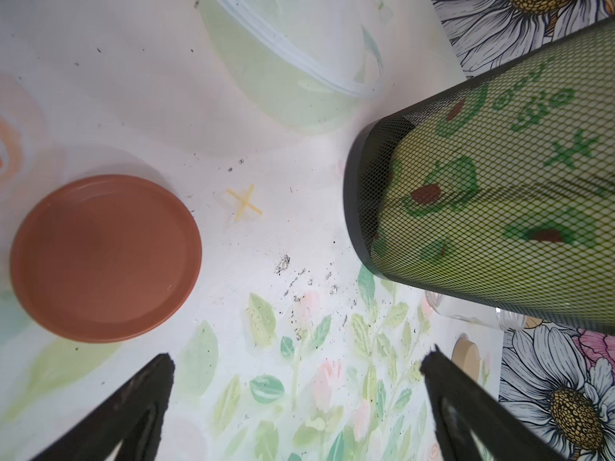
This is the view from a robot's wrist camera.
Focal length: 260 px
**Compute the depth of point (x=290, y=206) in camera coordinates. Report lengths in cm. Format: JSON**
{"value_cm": 22.3}

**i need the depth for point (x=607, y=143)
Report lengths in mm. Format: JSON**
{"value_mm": 131}

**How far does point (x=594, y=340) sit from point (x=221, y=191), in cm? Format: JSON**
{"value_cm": 87.8}

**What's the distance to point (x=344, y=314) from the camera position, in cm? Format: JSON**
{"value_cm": 27.1}

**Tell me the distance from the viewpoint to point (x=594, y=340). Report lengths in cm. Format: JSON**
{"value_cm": 61.4}

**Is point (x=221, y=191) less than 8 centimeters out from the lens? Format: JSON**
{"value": false}

